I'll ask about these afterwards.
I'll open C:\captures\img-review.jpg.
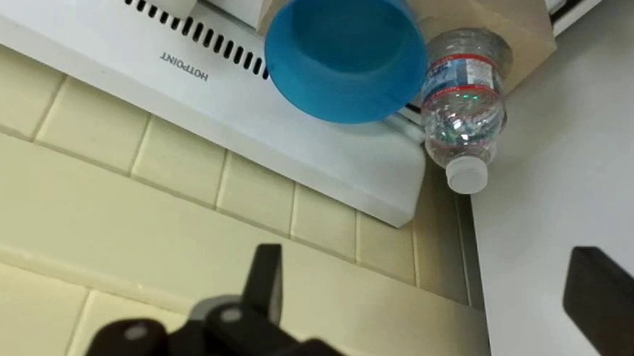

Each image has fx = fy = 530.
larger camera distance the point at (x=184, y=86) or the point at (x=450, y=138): the point at (x=184, y=86)
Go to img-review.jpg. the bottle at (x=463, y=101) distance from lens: 39.5 cm
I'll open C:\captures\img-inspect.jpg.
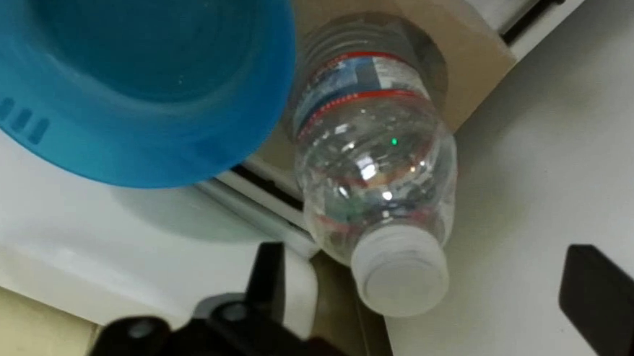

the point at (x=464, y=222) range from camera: 42.4 cm
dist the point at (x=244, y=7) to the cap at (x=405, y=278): 12.5 cm
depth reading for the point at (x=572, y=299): 15.1 cm
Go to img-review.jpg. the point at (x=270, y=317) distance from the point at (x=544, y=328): 47.8 cm
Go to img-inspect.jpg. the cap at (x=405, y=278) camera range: 17.9 cm
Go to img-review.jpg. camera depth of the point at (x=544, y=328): 52.1 cm
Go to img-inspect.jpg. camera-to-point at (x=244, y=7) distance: 21.8 cm
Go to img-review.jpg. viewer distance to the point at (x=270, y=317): 12.5 cm
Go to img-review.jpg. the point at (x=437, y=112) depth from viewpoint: 40.5 cm
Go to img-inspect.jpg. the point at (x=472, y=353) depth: 37.6 cm
